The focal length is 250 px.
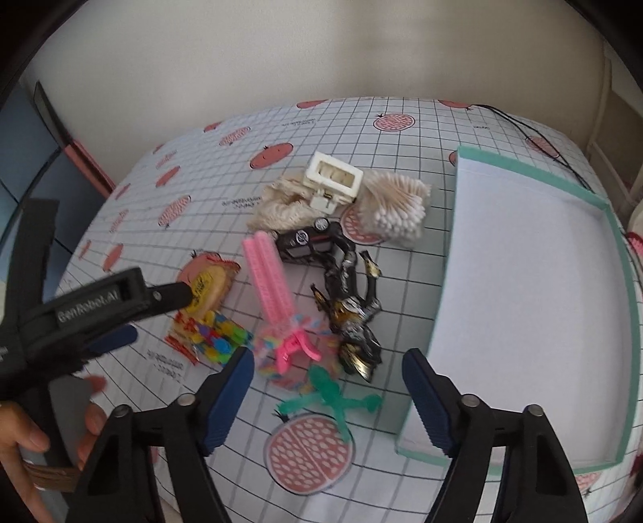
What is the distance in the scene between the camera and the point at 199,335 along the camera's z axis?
181 millimetres

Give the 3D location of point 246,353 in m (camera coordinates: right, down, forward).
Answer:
(-0.034, 0.030, 0.099)

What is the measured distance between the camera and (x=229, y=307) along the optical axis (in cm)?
22.4

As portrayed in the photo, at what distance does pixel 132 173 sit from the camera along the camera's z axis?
0.589 meters

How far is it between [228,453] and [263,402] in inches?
2.29

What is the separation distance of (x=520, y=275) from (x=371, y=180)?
0.538ft

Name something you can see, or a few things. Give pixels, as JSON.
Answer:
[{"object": "teal-rimmed tray", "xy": [535, 177]}]

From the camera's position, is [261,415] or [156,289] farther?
[261,415]

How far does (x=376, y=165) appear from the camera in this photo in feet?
0.897

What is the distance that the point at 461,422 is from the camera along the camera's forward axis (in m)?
0.061

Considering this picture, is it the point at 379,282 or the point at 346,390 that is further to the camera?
the point at 379,282

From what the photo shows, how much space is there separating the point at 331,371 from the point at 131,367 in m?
0.252

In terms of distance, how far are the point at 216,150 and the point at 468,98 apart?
1.778ft

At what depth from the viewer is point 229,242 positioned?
0.267m

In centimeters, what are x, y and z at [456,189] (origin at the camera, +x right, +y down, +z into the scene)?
(11.6, -8.4, 18.8)

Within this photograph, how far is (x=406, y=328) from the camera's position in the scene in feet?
0.582

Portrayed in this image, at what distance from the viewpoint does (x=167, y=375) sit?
20.5 cm

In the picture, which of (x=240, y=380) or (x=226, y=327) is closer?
(x=240, y=380)
